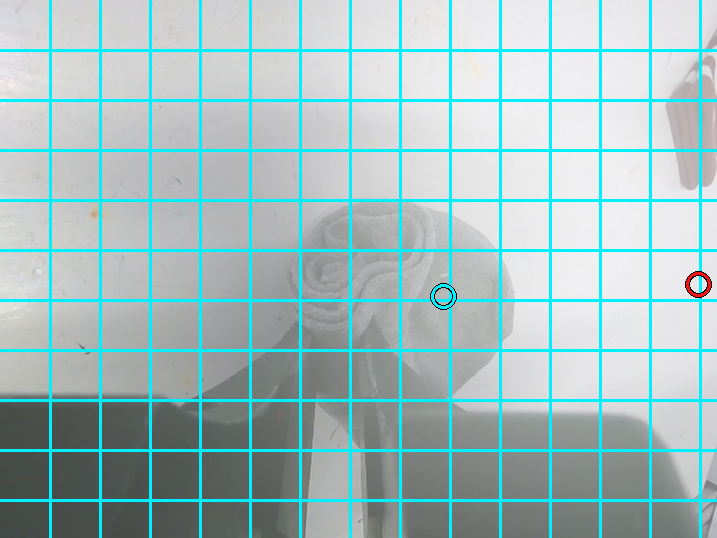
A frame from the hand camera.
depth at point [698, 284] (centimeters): 34.2
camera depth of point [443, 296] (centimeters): 17.2
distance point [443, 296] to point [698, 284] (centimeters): 29.1
